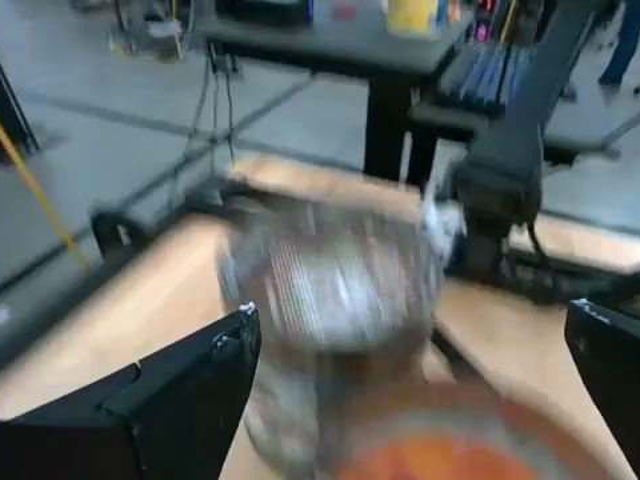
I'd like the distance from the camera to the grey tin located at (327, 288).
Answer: That's 5.4 inches.
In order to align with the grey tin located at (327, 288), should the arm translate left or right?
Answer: That's left.
